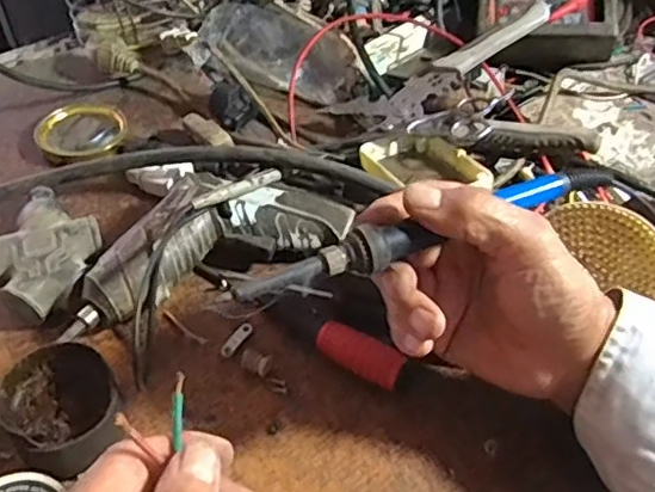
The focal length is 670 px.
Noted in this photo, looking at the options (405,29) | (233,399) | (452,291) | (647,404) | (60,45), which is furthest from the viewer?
(60,45)

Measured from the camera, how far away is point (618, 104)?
1.743ft

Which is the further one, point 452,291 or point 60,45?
point 60,45

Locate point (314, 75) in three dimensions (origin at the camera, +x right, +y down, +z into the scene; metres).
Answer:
(-0.011, -0.146, 0.574)

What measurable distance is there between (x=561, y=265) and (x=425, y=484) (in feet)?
0.455

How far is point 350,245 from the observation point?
11.84 inches

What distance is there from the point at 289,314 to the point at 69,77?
0.328 m

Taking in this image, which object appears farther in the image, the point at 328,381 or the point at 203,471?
the point at 328,381

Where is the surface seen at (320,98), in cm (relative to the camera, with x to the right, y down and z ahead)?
(-0.6, -12.5, 56.9)

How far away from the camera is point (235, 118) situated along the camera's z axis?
0.524m

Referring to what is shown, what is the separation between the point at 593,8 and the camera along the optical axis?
0.538m

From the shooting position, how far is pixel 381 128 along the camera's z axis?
48.8cm

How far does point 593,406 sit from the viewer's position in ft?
1.038

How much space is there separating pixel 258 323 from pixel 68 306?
11.5 centimetres

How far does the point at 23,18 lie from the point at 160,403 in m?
0.903

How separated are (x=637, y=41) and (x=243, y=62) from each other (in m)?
0.347

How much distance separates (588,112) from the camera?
1.722 ft

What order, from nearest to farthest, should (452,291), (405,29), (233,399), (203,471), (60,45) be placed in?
1. (203,471)
2. (452,291)
3. (233,399)
4. (405,29)
5. (60,45)

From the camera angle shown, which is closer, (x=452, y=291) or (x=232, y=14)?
(x=452, y=291)

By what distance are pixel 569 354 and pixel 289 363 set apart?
0.537 feet

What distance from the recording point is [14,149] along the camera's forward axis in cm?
51.6

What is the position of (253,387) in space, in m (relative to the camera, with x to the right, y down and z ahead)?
(-0.043, 0.082, 0.388)

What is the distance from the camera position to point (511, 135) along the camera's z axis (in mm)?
466
